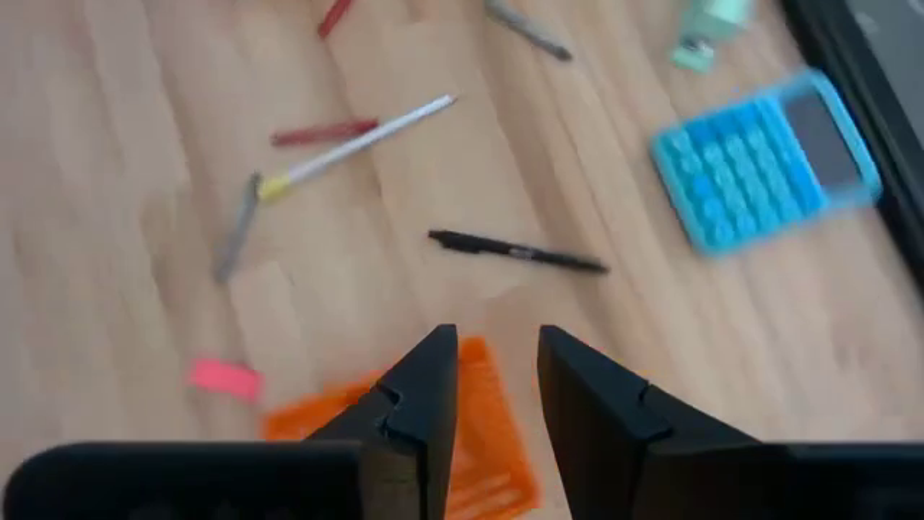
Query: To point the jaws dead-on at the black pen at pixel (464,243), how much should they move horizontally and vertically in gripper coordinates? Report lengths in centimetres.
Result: left 0.5 cm and down 5.8 cm
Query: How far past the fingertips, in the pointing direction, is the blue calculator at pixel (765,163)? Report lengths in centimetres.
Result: approx. 27.5 cm
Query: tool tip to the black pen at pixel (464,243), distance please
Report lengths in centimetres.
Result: approx. 25.8 cm
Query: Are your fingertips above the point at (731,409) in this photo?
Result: yes
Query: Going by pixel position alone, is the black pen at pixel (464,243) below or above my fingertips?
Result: above
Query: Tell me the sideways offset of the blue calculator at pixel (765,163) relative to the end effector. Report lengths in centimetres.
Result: right 23.3 cm
